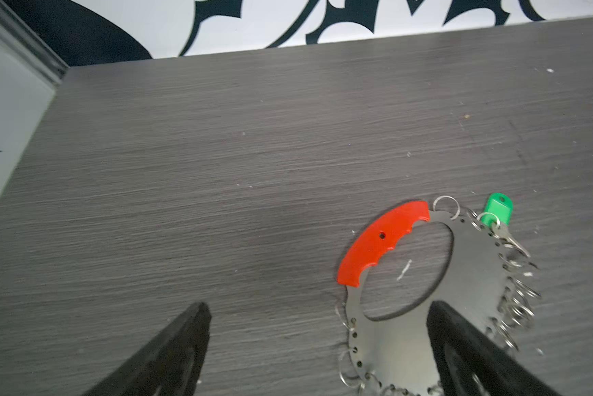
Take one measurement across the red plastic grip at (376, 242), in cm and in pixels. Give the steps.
Real span ~ 11.4 cm
Edges: (337, 280), (422, 201)
Span in the image = sqrt((422 - 337)**2 + (280 - 201)**2) = 116 px
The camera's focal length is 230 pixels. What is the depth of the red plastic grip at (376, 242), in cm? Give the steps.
Depth = focal length * real span / span in the image = 230 * 11.4 / 116 = 22.6 cm
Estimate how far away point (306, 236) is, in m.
0.224
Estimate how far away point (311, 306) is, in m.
0.196
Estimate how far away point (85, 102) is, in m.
0.318
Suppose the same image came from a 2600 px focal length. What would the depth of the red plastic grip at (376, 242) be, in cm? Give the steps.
Depth = focal length * real span / span in the image = 2600 * 11.4 / 116 = 255.5 cm
